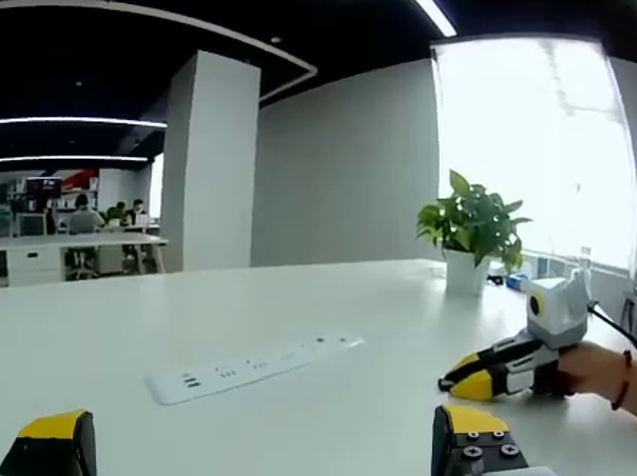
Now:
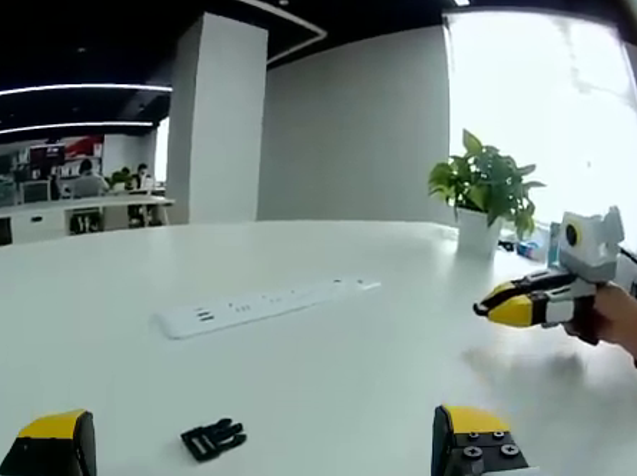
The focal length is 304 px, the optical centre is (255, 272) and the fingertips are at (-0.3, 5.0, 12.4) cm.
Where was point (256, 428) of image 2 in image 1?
out of view
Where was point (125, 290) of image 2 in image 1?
[118, 349]
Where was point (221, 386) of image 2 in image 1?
[208, 452]
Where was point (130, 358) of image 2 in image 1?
[125, 421]
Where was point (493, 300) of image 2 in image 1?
[457, 374]
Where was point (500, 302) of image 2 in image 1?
[463, 376]
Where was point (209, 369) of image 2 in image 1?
[196, 435]
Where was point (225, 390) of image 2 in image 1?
[212, 455]
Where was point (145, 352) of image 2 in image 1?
[138, 416]
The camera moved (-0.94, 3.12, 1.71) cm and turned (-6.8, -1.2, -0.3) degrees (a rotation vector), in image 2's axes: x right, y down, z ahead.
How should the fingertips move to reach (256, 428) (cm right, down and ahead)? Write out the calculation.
Same point in image 1: out of view, so can't triangulate
Depth by eye ≈ 15.4 cm
Right of the camera ≈ 0.1 cm
Down from the camera ≈ 8.7 cm
From the fingertips = (right, down, depth) − fingertips = (0.1, 8.7, 15.4) − (-0.3, 5.0, 12.4) = (0.4, 3.7, 3.0) cm
Would the fingertips close on that exact spot? no
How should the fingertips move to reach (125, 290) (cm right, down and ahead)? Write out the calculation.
Same point in image 1: (118, 349)
Lens distortion: too large to triangulate
Depth by eye ≈ 34.0 cm
Right of the camera ≈ -15.6 cm
Down from the camera ≈ 2.2 cm
From the fingertips = (right, down, depth) − fingertips = (-15.6, 2.2, 34.0) − (-0.3, 5.0, 12.4) = (-15.3, -2.8, 21.6) cm
Would the fingertips close on that exact spot? no
